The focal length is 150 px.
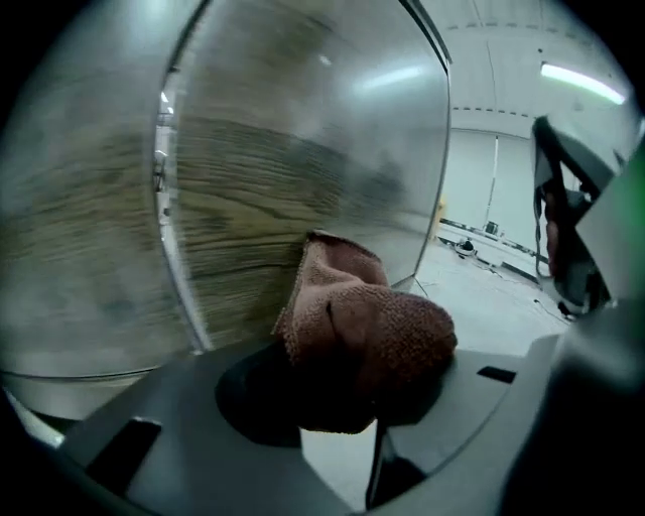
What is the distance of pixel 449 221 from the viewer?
2715 millimetres

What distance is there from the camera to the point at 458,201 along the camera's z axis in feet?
8.203
